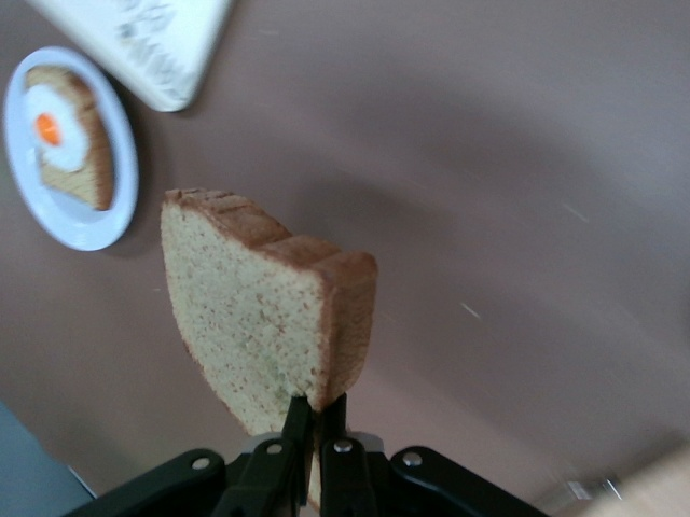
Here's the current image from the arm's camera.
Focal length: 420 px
In this picture, how far from the camera is the spot at pixel [663, 443] in cm? A rough figure will do.
approximately 30 cm
How far does the slice at pixel [259, 318] sit from the spot at pixel [199, 55] in cm? A rough figure will do.
approximately 33 cm
Given the slice at pixel [259, 318] and the spot at pixel [151, 196], return the one closer to the camera.
the slice at pixel [259, 318]
Next: depth of the spot at pixel [593, 106] minus depth of the spot at pixel [374, 292]. Measure in cm. A rough figure will do.
approximately 13 cm
How far away from the viewer does the spot at pixel [199, 55] sit in cm? A rough figure will do.
approximately 38 cm
